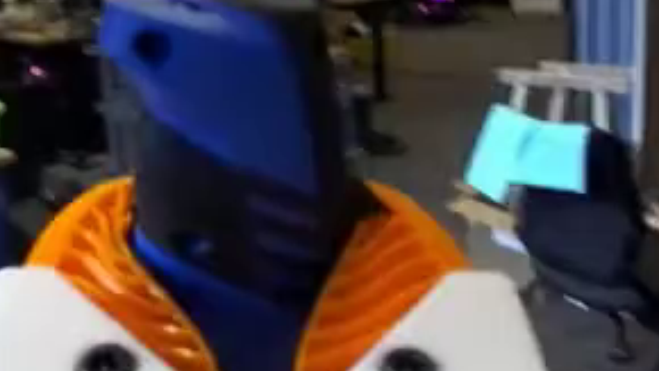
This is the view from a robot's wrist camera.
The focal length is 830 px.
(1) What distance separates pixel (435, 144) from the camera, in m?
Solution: 4.224 metres.
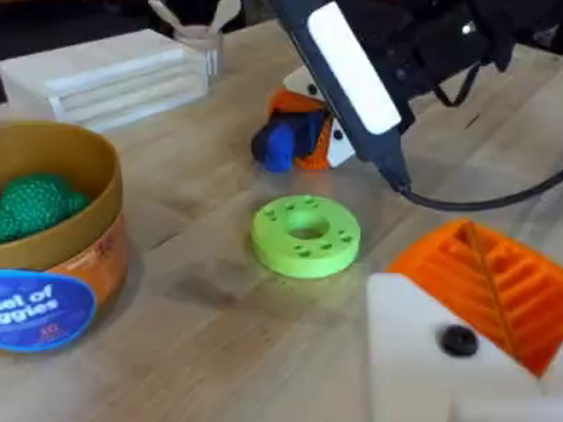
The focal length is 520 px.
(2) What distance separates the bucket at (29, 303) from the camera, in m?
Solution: 0.305 metres.
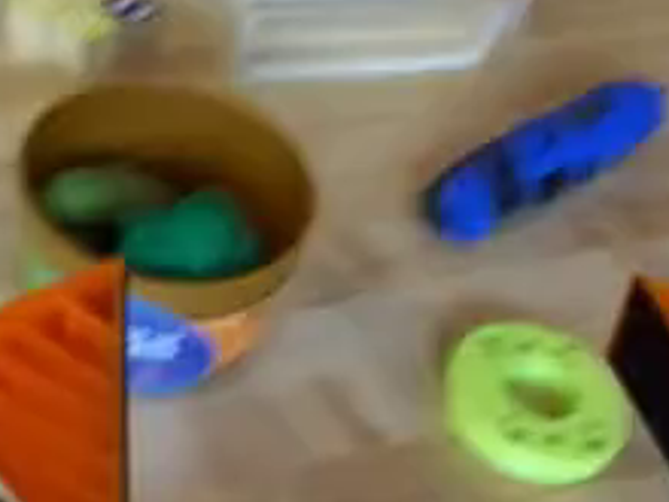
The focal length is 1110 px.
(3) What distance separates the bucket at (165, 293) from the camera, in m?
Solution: 0.450 metres.
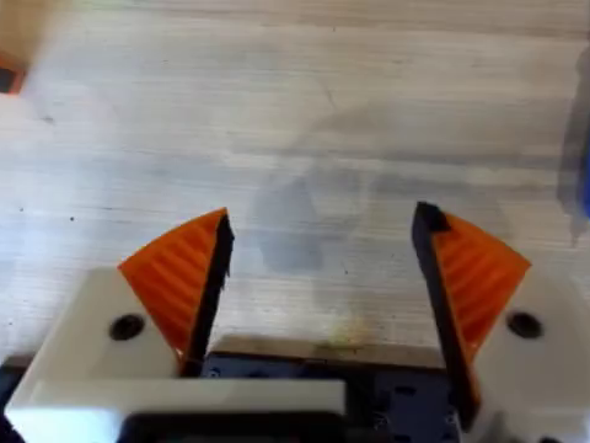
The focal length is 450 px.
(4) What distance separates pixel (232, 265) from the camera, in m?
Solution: 0.343 metres.
